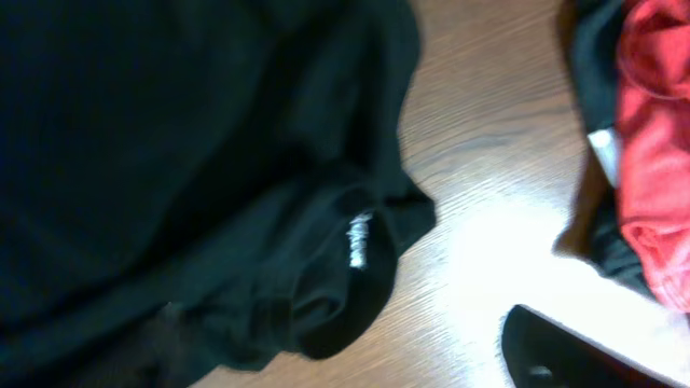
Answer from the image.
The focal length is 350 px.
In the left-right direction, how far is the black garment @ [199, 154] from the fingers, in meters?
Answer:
left by 0.089 m
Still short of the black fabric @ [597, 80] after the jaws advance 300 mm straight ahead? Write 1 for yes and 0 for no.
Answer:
0
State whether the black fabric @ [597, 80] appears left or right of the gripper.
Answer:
right
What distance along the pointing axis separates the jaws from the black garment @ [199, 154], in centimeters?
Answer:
around 13.4 cm
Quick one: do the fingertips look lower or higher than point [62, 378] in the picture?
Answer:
higher
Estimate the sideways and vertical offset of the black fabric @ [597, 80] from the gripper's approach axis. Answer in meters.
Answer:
right by 0.175 m and up by 0.043 m
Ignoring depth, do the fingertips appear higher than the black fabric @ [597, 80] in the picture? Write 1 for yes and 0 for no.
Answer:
0
